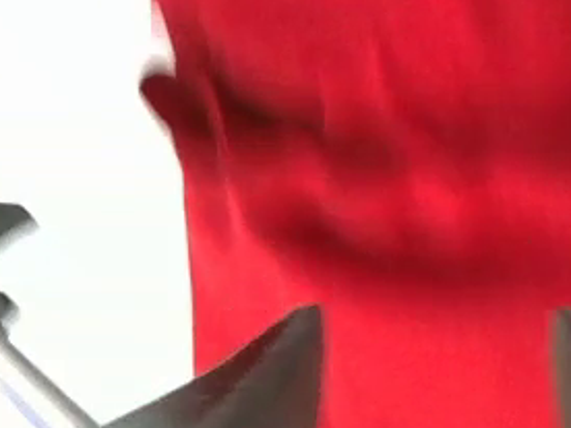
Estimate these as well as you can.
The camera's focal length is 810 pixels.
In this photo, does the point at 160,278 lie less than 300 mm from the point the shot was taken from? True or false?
false
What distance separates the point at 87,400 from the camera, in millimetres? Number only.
750
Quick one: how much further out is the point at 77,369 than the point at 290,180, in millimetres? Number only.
410
